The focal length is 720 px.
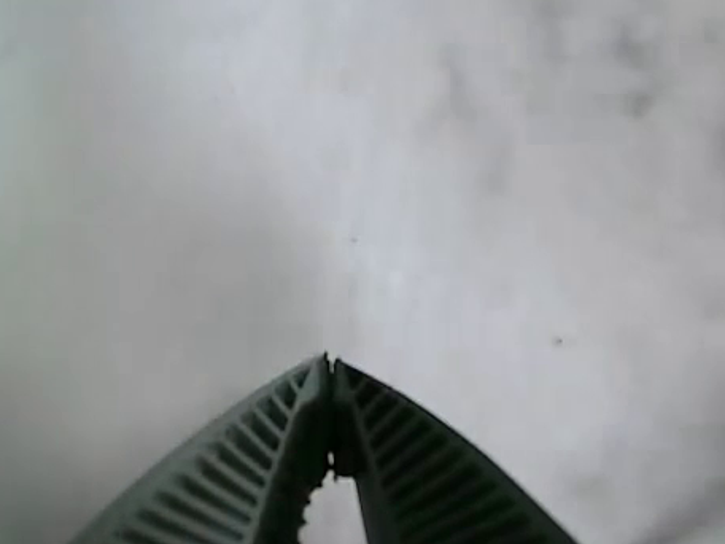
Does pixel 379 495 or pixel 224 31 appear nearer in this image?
pixel 379 495

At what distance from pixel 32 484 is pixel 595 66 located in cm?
16.2

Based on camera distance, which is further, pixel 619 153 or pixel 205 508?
pixel 619 153

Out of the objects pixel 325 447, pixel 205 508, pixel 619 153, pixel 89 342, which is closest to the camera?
pixel 205 508

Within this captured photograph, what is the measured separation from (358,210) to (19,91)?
0.086 metres

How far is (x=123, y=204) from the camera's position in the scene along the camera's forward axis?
16.7cm

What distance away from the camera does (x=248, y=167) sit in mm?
161

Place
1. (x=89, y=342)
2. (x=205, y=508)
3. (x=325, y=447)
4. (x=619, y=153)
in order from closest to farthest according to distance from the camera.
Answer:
(x=205, y=508) → (x=325, y=447) → (x=619, y=153) → (x=89, y=342)

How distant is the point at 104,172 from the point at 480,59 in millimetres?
90

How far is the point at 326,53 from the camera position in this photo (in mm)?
155

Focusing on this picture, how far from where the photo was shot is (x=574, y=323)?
0.151 meters

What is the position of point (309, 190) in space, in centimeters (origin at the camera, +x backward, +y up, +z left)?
(-15.9, 1.8, 1.2)

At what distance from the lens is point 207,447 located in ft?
0.344

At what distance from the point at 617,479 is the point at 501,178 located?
2.66 inches

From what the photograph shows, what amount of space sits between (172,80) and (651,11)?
10.4 centimetres

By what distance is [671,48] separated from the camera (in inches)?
5.59

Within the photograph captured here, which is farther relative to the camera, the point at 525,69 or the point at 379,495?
the point at 525,69

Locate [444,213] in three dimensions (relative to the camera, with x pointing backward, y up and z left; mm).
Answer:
(-154, 12, -18)

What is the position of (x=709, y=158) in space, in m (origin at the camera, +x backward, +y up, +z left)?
(-0.143, 0.023, -0.070)

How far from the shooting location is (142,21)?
163mm

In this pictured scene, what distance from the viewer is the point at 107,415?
0.567 ft

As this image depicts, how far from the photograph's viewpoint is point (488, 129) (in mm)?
150
